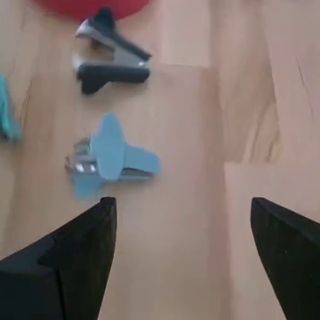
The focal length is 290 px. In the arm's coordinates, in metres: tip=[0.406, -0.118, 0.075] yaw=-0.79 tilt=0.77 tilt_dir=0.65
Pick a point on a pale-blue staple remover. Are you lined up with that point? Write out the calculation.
Pale-blue staple remover: pixel (106, 164)
Spot straight below the gripper: (162, 242)
Gap right in the picture ≈ -0.033 m
Gap up in the picture ≈ 0.032 m
Picture right, in the arm's axes = (cos(yaw), sin(yaw)) = (cos(-0.79), sin(-0.79)) = (0.704, -0.710)
Picture up, in the arm's axes = (-sin(yaw), cos(yaw)) = (0.710, 0.704)
Move = gap right × picture right + gap up × picture up = -0.033 × (0.704, -0.710) + 0.032 × (0.710, 0.704) = (-0.001, 0.046) m
Target = tip + move = (0.406, -0.118) + (-0.001, 0.046) = (0.405, -0.072) m
Distance to move = √((-0.001)² + 0.046²) = 0.046 m
Lined up (within 0.02 m)? 0.046 ≥ 0.02, so no
